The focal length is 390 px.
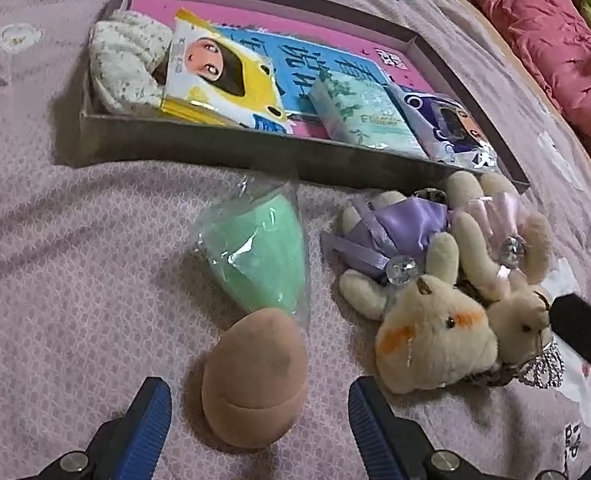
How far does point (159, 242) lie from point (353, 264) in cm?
9.5

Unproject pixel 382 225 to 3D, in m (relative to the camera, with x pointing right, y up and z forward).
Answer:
(0.043, 0.008, 0.189)

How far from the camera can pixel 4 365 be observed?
10.8 cm

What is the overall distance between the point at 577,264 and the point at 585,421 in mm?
163

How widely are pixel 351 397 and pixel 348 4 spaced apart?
436 mm

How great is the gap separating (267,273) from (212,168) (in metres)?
0.063

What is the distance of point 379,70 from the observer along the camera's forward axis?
1.101 ft

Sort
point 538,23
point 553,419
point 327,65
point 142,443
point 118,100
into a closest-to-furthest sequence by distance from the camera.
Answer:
point 142,443 → point 118,100 → point 553,419 → point 327,65 → point 538,23

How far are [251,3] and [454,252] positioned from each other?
28.7 cm

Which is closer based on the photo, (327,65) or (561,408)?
(561,408)

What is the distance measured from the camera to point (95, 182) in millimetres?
152

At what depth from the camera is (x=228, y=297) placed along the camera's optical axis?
16.2 cm

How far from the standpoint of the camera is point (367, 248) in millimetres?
188

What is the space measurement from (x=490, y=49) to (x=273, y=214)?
62.1 cm

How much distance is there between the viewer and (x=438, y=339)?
157 millimetres

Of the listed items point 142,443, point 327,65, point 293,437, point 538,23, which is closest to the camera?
point 142,443

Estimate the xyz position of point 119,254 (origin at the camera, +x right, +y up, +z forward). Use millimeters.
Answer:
(-73, -5, 151)

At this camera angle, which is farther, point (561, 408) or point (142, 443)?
point (561, 408)

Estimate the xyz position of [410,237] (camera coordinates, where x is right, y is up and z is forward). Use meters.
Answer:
(0.055, 0.002, 0.184)

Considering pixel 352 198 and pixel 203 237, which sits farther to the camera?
pixel 352 198

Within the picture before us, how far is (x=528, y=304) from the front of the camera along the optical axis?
6.45 inches

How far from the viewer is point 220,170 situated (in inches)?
7.08

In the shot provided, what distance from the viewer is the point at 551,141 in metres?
0.463
